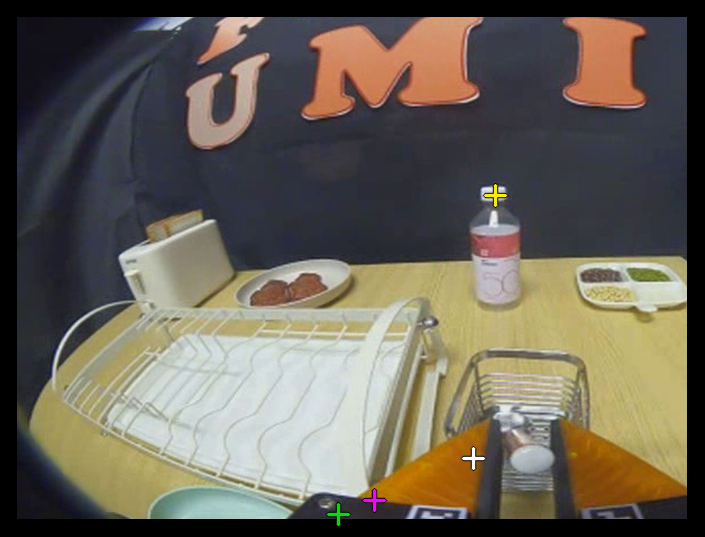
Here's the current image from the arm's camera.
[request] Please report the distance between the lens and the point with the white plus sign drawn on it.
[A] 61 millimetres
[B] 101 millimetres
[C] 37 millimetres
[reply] B
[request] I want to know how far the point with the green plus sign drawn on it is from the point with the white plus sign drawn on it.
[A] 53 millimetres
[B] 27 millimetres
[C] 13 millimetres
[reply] A
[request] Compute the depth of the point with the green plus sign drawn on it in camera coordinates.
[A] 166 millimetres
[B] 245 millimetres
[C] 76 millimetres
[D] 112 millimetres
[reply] C
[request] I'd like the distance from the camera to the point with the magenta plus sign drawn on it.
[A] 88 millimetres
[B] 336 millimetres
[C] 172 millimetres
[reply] A
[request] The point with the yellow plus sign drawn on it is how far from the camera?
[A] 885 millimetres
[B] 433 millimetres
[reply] B
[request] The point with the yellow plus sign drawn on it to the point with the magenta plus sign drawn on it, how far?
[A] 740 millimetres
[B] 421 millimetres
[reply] B
